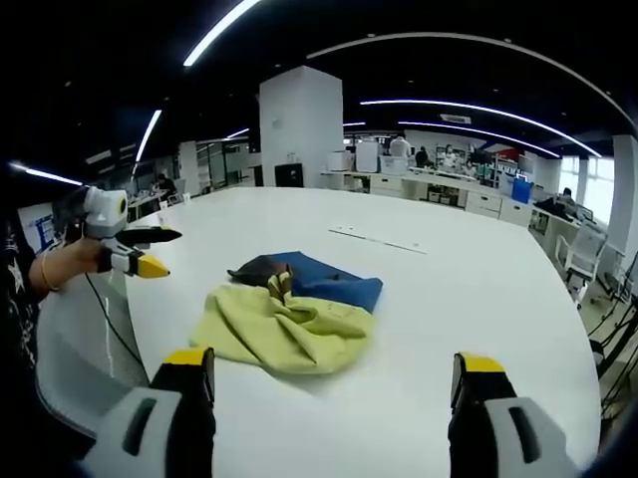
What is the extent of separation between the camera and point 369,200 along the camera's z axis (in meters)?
1.012

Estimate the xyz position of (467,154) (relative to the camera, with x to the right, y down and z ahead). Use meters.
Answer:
(3.835, -2.816, 4.418)

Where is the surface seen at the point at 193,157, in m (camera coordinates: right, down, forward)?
(-4.159, -3.043, 5.004)

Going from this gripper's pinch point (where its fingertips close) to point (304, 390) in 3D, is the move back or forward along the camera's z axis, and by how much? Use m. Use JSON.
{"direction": "forward", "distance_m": 0.068}

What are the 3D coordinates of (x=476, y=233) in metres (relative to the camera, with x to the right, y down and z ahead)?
(0.518, -0.080, 0.608)

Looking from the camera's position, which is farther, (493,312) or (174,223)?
(174,223)

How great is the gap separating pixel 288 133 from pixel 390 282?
121.85 inches

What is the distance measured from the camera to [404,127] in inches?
205.85

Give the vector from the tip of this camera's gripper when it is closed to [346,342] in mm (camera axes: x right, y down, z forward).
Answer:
(10, 47, 109)

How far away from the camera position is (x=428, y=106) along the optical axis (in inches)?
162.65

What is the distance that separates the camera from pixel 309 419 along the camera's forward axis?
0.163 meters

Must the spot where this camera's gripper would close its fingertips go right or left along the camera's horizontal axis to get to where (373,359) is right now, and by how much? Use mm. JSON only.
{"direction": "right", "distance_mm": 43}

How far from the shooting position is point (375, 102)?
4.000m

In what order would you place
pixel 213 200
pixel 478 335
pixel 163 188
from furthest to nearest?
pixel 163 188, pixel 213 200, pixel 478 335

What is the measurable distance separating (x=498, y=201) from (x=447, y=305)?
6.998 feet

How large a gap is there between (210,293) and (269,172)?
3258mm

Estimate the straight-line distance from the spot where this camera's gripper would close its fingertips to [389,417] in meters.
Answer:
0.123

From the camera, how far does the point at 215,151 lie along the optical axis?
532.7 centimetres

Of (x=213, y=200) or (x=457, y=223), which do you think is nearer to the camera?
(x=457, y=223)

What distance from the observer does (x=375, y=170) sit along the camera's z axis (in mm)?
2368

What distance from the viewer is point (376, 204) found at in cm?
92.8

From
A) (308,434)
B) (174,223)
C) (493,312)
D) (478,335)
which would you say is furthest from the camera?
(174,223)

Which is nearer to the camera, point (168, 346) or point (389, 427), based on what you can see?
point (389, 427)

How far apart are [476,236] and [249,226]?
789 millimetres

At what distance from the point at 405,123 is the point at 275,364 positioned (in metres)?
6.861

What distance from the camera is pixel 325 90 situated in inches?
104.05

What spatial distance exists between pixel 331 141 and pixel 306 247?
10.307 ft
